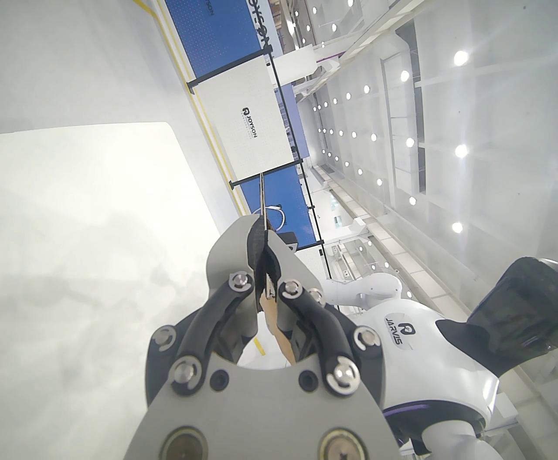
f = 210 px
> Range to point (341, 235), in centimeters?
678 centimeters
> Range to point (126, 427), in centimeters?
31 centimeters
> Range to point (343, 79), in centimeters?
629 centimeters
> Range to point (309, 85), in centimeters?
598 centimeters
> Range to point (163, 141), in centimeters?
65 centimeters
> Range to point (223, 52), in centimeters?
259 centimeters
